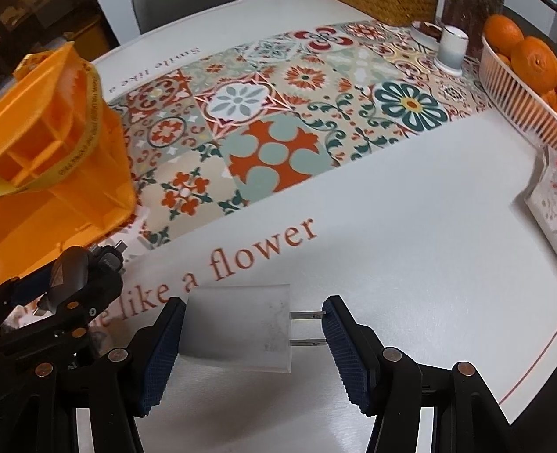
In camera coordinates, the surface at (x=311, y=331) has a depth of 7.2 inches.
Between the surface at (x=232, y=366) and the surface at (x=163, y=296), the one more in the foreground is the surface at (x=232, y=366).
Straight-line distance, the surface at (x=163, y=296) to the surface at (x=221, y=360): 5.1 inches.
